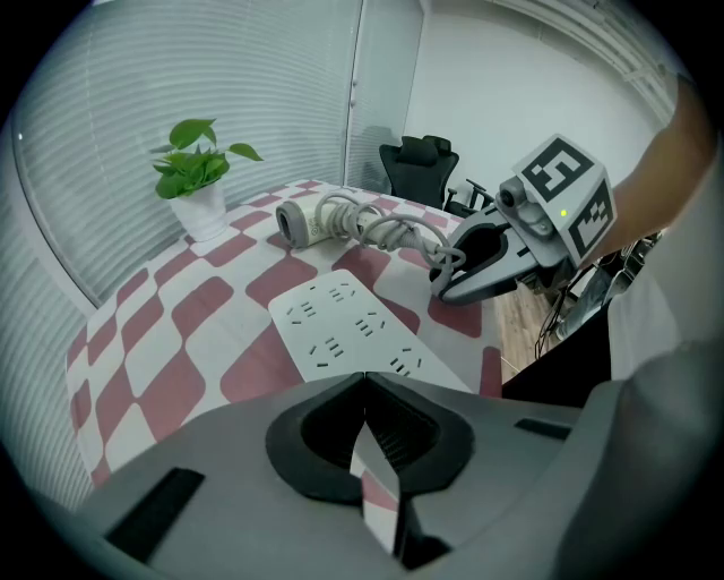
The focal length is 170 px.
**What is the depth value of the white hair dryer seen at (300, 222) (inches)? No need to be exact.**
Around 8 inches.

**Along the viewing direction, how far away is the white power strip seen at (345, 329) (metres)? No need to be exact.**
Around 0.14 metres.

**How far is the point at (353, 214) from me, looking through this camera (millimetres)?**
Around 199 millimetres.

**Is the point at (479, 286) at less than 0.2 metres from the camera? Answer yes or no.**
Yes.

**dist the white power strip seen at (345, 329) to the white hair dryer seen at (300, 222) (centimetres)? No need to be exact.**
Around 16 centimetres.

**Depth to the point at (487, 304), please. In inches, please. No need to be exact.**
Around 8 inches.

